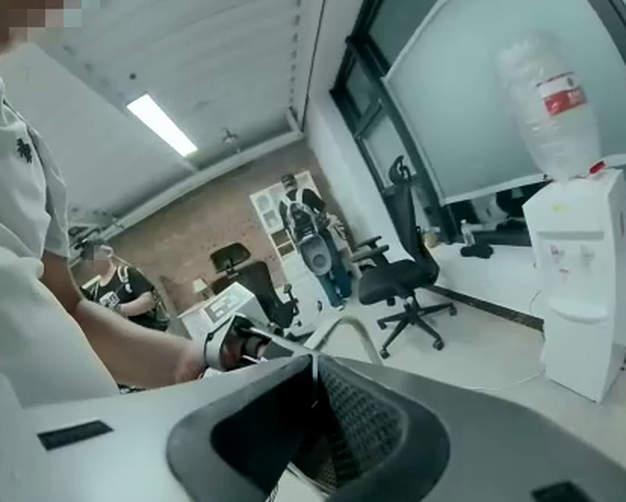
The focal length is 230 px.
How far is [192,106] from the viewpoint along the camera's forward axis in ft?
6.87

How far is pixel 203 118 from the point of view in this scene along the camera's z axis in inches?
93.99

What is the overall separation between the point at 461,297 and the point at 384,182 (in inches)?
63.64

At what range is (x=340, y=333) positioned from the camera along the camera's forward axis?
2.12 meters

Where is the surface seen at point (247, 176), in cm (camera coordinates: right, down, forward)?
(-106.5, -120.7, 351.9)

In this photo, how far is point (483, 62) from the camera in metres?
0.86

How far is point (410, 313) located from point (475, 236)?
0.83 m

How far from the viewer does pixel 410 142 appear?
1.77 metres

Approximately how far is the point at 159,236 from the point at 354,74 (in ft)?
12.03

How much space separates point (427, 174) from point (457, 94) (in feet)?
2.43

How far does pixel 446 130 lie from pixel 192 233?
11.896 ft

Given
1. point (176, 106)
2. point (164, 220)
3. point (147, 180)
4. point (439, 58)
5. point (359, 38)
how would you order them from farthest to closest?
point (164, 220), point (147, 180), point (176, 106), point (359, 38), point (439, 58)

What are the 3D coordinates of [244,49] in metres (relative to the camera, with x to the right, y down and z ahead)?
(-0.649, -1.872, 1.663)

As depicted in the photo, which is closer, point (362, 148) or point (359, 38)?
point (359, 38)

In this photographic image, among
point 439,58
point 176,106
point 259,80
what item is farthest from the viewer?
point 259,80

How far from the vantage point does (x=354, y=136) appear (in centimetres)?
260.1

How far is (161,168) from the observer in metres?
2.85

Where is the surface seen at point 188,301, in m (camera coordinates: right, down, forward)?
(-2.075, 0.845, 3.504)

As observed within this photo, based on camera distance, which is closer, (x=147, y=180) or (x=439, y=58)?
(x=439, y=58)

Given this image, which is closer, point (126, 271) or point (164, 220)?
point (126, 271)

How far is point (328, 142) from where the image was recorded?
2.85 meters

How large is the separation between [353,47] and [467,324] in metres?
2.52

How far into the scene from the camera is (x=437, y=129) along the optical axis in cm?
147.9
